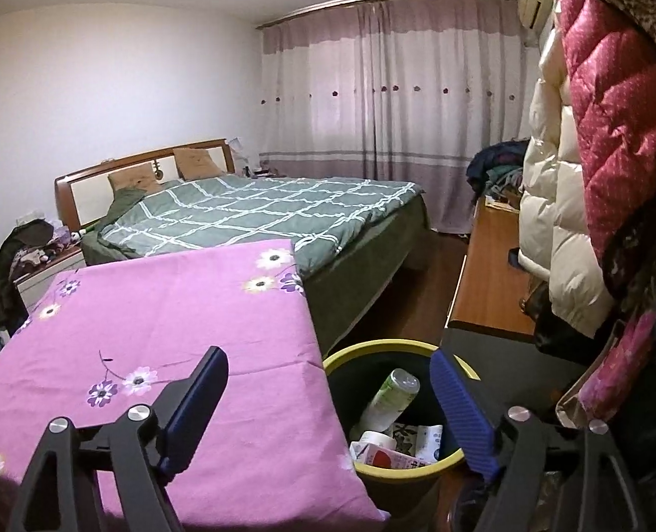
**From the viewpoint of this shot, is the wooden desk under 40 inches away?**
Yes

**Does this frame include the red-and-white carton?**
Yes

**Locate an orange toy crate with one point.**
No orange toy crate in view

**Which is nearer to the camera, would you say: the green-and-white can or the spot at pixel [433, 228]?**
green-and-white can

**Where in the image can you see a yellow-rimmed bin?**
[380, 347]

